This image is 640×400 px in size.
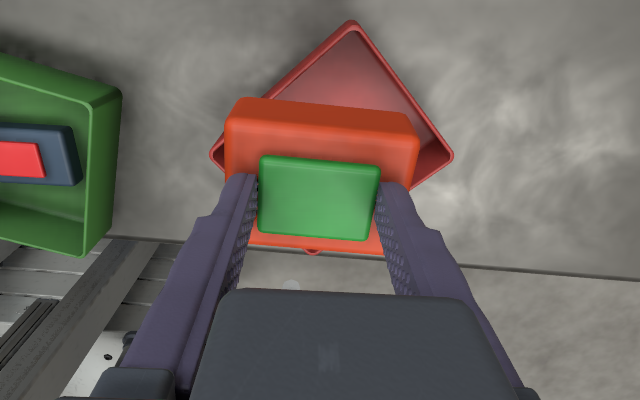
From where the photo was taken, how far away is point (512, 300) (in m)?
1.52

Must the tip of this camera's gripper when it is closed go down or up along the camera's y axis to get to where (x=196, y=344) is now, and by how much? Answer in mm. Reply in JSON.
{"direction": "down", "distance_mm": 31}

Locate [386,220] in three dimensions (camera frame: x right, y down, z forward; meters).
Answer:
(0.023, 0.007, 0.144)

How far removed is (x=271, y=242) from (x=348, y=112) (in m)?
0.07

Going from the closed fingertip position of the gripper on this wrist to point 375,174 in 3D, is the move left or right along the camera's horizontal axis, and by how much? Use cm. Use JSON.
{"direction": "right", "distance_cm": 2.3}

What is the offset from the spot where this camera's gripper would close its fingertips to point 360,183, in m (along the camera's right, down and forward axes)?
(0.017, -0.005, -0.008)

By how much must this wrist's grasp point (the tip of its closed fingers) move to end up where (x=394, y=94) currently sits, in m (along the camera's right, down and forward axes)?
(0.060, -0.081, 0.155)

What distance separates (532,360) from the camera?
1.66 m

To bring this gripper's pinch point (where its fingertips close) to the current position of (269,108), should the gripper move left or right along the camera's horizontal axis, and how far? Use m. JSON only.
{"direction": "left", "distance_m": 0.019}

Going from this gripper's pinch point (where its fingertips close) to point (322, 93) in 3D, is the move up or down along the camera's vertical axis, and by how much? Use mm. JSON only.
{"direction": "up", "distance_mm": 83}

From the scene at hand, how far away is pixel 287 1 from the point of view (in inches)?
11.71

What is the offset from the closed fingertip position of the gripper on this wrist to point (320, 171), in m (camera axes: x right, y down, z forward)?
(0.001, -0.009, -0.010)

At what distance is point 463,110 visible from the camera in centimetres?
33.1

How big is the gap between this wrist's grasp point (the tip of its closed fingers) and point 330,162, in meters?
0.02

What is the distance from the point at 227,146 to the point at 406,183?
7.3cm

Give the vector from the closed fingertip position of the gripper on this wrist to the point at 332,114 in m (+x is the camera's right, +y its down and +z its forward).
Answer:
(0.006, -0.034, 0.002)

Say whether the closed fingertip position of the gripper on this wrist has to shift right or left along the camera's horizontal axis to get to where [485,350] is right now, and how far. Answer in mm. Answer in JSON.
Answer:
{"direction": "right", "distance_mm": 19}

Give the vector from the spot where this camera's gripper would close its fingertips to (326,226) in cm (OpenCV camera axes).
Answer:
(0.4, 1.3, 0.2)

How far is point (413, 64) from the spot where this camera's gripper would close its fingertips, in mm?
193

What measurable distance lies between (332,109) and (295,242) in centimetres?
6.0
